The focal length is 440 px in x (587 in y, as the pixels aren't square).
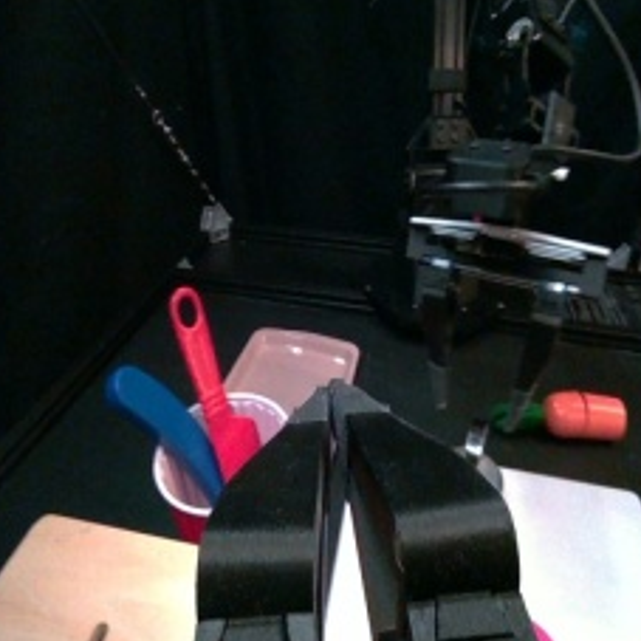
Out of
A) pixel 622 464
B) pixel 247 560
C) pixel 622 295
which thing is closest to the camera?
pixel 247 560

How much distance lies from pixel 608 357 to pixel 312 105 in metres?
0.536

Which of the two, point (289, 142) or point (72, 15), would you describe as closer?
point (72, 15)

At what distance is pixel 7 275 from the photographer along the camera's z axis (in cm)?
45.1

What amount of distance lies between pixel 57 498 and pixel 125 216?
308 millimetres

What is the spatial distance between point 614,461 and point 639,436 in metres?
0.053

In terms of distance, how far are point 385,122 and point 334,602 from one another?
1.920ft

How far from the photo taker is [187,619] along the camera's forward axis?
0.718 ft

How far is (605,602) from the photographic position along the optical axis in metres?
0.335

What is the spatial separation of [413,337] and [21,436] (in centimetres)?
47.2

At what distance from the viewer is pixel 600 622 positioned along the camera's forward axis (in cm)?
32.5

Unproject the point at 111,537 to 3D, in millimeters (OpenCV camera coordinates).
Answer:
(-121, 95, 253)

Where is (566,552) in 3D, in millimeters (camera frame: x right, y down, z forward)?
(210, 148, 367)

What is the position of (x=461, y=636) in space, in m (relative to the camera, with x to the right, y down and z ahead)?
(0.022, 0.036, 0.066)

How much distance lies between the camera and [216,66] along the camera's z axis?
75.2cm

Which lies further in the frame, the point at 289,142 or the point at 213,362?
the point at 289,142

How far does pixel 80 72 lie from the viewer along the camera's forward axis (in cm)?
52.0

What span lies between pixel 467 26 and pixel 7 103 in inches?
20.64

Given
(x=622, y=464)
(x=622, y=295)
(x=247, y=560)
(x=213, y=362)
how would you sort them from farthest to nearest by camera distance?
(x=622, y=295) → (x=622, y=464) → (x=213, y=362) → (x=247, y=560)

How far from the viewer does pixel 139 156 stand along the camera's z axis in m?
0.635

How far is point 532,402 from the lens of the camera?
19.91 inches

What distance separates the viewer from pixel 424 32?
0.683m
